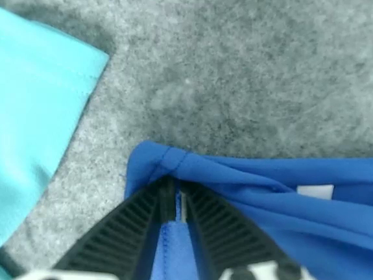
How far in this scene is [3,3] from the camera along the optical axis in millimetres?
112

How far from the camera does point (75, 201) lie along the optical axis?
0.427 ft

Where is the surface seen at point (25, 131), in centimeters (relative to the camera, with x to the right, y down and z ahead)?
(-5.9, -0.3, 11.0)

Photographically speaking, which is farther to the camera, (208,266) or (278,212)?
(278,212)

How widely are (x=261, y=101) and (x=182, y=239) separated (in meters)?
0.066

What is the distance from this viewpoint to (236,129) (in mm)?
121

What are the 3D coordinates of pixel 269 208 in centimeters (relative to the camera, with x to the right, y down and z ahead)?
(3.3, 2.8, 11.8)

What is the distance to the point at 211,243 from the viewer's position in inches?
3.47

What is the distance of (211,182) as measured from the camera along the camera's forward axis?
0.120 meters

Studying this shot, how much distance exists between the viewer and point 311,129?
12.1 centimetres

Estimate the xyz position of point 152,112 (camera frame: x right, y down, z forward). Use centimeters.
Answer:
(-1.4, -1.1, 12.1)

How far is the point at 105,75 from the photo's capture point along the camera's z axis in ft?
0.385

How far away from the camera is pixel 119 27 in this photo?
4.45 inches

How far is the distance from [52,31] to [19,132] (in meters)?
0.039

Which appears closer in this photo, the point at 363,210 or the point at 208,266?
the point at 208,266

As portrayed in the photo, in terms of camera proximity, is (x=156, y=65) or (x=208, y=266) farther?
(x=156, y=65)

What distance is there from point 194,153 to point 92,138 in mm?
43

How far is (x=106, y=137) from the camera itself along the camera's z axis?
0.123 meters

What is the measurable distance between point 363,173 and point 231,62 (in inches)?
2.60

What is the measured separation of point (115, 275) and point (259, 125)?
0.077m

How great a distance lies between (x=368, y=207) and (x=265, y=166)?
0.040 meters
